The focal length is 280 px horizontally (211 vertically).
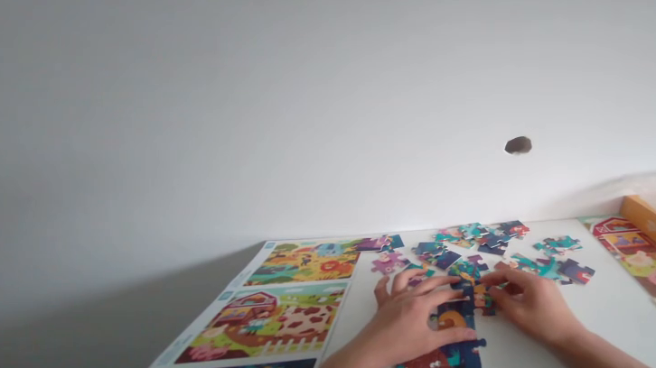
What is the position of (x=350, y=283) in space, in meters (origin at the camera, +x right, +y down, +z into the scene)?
(0.032, 0.192, 0.448)

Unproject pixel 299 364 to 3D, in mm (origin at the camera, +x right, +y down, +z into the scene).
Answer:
(-26, 256, 355)

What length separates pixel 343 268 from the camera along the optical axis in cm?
48.5

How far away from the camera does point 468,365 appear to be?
0.881 ft

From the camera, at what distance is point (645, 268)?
26.3 cm

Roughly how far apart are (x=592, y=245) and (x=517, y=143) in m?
0.263

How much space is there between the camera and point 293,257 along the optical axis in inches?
21.78

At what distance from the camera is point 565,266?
31.9cm

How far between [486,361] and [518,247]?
0.219 m

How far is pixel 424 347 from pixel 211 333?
267 millimetres

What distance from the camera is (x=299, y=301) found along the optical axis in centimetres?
44.8

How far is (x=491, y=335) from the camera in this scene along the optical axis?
288mm

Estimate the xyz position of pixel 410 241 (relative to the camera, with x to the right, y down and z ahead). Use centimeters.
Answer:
(13.3, 13.6, 49.8)

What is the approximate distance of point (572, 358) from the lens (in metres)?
0.198

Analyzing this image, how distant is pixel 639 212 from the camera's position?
1.042 ft
